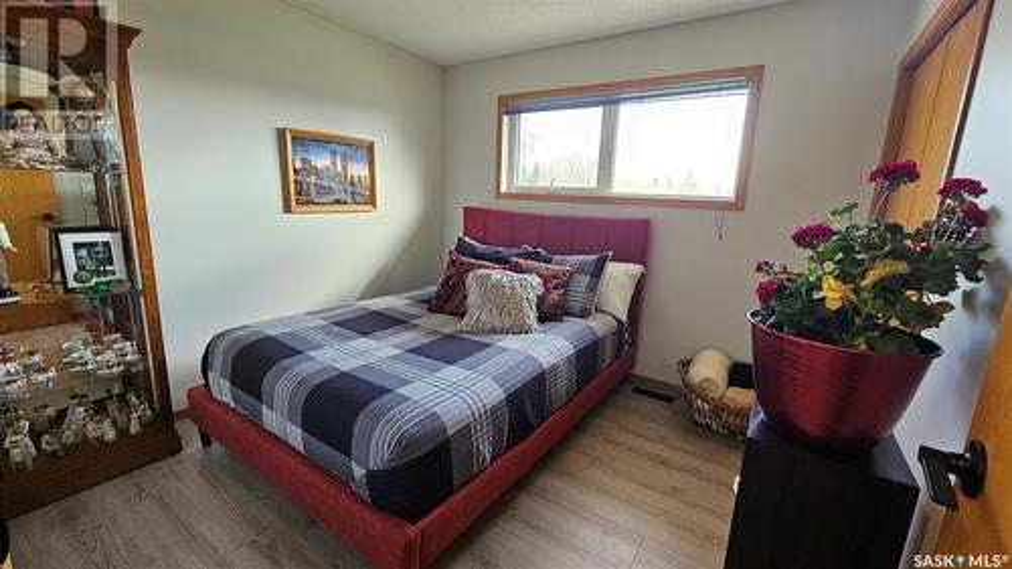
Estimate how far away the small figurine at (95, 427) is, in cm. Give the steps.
Opposite edges: (96, 415), (96, 442)
Real size ≈ 12.1 cm
Apparent size = 442 - 415 = 27 px
Focal length ≈ 420 px
Depth = focal length * real size / apparent size = 420 * 12.1 / 27 = 188.2 cm
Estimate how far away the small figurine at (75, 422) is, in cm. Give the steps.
Opposite edges: (76, 399), (70, 445)
Real size ≈ 21.0 cm
Apparent size = sqrt((76 - 70)^2 + (445 - 399)^2) = 46 px
Depth = focal length * real size / apparent size = 420 * 21.0 / 46 = 191.7 cm
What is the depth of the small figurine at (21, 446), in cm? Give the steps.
Opposite edges: (15, 420), (28, 468)
Real size ≈ 20.4 cm
Apparent size = sqrt((28 - 15)^2 + (468 - 420)^2) = 50 px
Depth = focal length * real size / apparent size = 420 * 20.4 / 50 = 171.4 cm
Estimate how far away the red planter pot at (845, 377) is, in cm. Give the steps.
Opposite edges: (751, 328), (940, 355)
Real size ≈ 35.6 cm
Apparent size = sqrt((940 - 751)^2 + (355 - 328)^2) = 191 px
Depth = focal length * real size / apparent size = 420 * 35.6 / 191 = 78.3 cm
